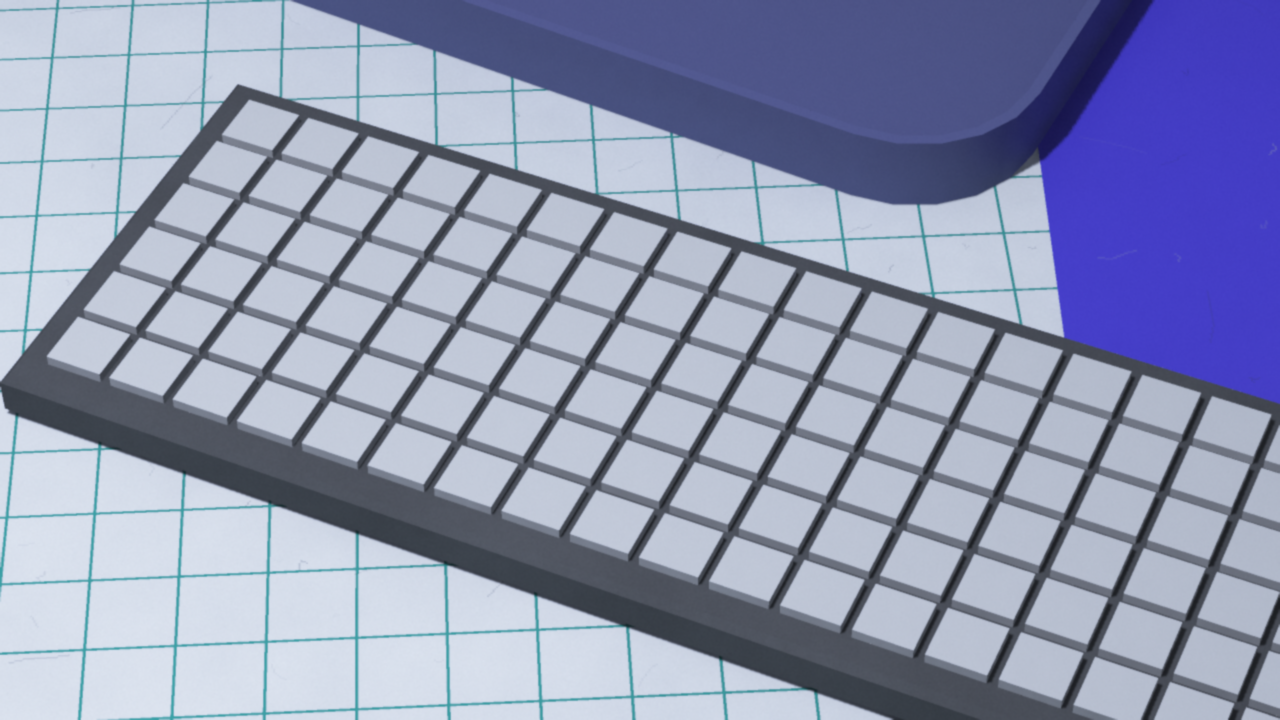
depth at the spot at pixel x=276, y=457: 86.0 cm
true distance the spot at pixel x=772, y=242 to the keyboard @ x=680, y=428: 9.2 cm
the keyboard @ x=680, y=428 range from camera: 86.3 cm
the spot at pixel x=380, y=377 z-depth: 87.5 cm
